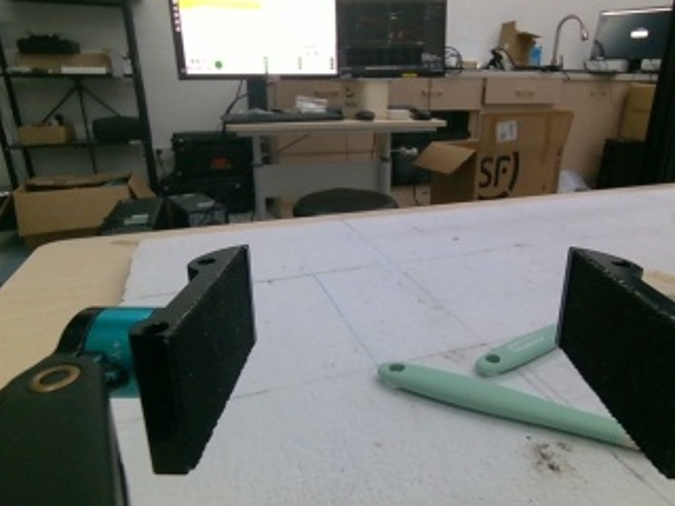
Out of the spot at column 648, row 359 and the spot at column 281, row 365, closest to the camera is the spot at column 648, row 359.
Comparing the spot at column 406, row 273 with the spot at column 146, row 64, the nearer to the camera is the spot at column 406, row 273.
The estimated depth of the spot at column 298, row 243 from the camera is 415 mm.
